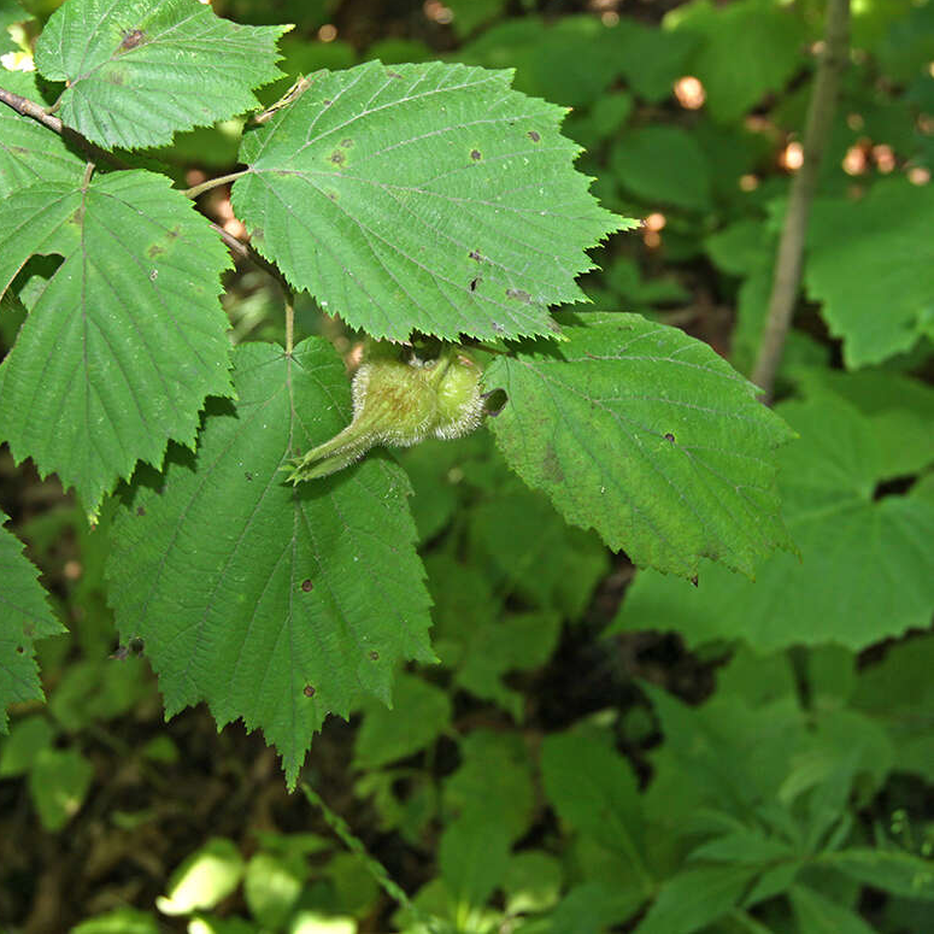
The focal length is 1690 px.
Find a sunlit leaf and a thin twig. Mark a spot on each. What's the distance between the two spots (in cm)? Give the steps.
Sunlit leaf: at (270, 562), depth ≈ 34.2 cm
Thin twig: at (805, 187), depth ≈ 59.6 cm
Offset across the image ≈ 21.7 cm
Depth offset = 59.6 − 34.2 = 25.4 cm
Straight-line distance = √(offset across the image² + depth offset²) = √(21.7² + 25.4²) = 33.4 cm
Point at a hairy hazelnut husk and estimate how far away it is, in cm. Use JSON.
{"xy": [400, 411], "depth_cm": 32.9}
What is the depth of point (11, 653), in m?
0.346
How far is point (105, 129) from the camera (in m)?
0.325
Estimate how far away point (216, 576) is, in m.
0.341
